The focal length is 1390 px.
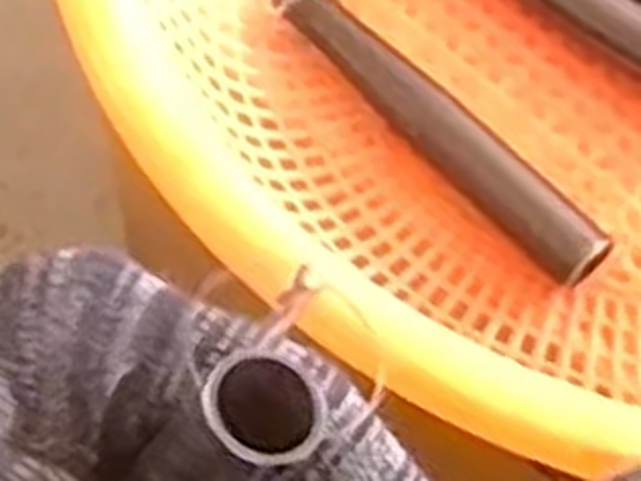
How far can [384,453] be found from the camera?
0.224 m

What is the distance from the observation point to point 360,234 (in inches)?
18.92

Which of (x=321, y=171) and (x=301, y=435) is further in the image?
(x=321, y=171)

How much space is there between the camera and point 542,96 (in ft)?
1.659

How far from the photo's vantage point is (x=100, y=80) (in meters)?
0.363

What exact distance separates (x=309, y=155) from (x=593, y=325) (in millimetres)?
112

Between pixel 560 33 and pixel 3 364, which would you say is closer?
pixel 3 364

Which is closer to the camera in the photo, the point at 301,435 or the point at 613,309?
the point at 301,435

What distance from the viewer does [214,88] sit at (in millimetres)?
474

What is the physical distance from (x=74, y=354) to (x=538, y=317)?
27.1cm

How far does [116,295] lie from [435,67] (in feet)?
0.992

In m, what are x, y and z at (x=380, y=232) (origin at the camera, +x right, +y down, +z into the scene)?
(0.020, -0.003, 0.483)

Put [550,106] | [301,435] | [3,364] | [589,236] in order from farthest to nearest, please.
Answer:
[550,106] → [589,236] → [3,364] → [301,435]

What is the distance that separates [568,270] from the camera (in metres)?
0.460

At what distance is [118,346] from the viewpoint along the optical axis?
0.223 meters

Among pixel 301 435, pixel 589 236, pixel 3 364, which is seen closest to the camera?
pixel 301 435

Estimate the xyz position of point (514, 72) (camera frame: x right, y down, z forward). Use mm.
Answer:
(70, -61, 510)

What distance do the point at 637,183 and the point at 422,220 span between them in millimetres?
76

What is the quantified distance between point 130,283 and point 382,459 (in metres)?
0.050

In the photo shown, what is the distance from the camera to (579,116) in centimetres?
50.4

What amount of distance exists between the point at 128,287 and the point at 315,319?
5.16 inches

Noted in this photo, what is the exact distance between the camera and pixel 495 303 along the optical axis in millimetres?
471

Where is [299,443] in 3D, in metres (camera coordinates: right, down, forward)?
(-0.003, 0.028, 0.196)
